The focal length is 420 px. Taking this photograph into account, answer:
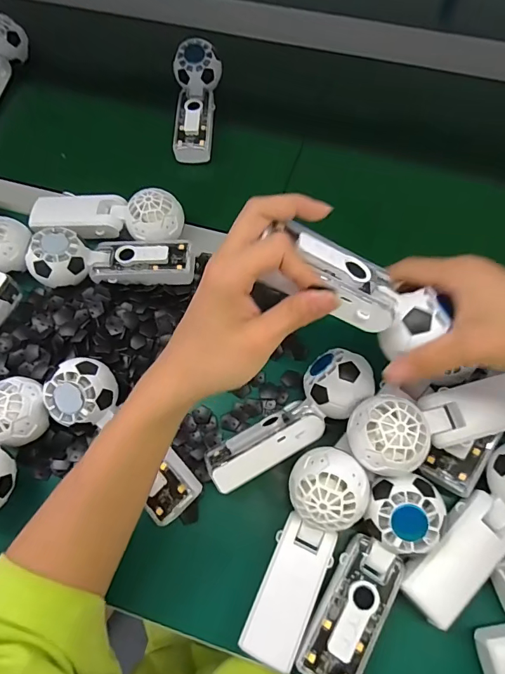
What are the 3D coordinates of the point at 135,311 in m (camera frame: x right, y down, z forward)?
(-0.123, -0.027, 0.443)

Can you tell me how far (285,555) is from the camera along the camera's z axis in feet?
1.134

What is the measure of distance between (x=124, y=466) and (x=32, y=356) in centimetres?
20.7

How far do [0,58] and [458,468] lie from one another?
0.760 meters

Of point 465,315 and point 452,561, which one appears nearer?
point 465,315

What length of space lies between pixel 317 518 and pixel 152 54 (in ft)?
2.954

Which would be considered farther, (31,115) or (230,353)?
(31,115)

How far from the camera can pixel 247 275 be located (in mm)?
245

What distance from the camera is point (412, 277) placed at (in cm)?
30.2

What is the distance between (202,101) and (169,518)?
497 millimetres

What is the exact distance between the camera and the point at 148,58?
832 millimetres

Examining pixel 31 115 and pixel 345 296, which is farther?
pixel 31 115

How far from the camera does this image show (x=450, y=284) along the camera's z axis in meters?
0.283

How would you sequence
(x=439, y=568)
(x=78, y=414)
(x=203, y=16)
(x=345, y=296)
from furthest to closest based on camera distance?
(x=203, y=16)
(x=78, y=414)
(x=439, y=568)
(x=345, y=296)

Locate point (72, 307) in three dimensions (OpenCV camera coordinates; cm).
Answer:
(-19.0, -3.1, 44.3)

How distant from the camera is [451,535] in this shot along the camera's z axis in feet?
1.130

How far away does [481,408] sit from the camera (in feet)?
1.119

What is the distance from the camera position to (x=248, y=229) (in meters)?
0.268

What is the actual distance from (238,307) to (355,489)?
0.582ft

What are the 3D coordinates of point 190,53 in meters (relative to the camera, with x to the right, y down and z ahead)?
(-0.081, -0.368, 0.546)

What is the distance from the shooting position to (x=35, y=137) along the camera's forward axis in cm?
72.0

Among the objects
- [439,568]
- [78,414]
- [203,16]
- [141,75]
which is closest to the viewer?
[439,568]

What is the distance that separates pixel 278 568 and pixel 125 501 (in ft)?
0.461
